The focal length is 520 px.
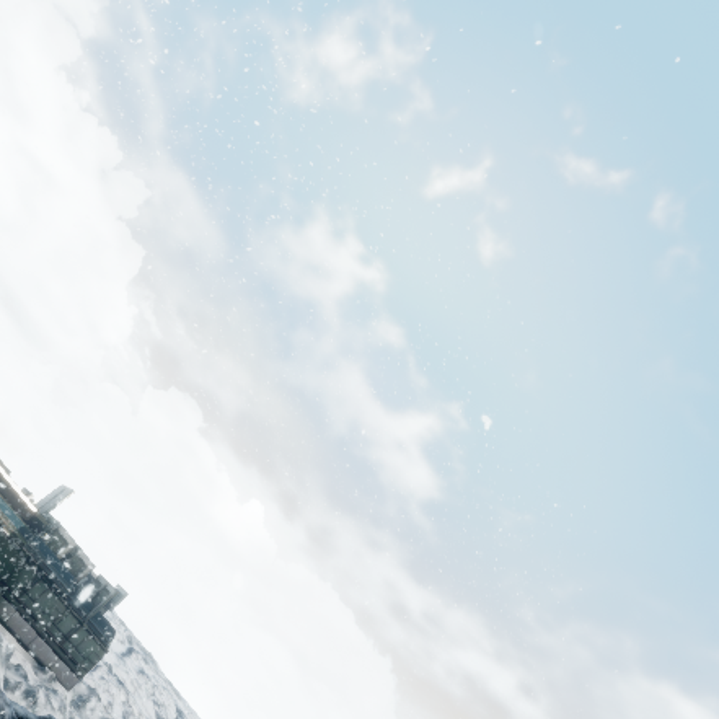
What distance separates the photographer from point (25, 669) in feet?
77.4

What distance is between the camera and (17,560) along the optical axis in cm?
2482

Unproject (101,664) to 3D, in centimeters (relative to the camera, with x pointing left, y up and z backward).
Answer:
(1983, -2329, -3712)

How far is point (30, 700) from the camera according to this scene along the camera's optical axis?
21075 millimetres

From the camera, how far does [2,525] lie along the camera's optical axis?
81.3 feet

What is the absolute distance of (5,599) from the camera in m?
24.3

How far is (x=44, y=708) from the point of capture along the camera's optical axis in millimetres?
22001

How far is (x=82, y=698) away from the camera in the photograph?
90.2 feet

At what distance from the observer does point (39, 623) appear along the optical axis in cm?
2528

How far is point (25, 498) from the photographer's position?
27.9 m
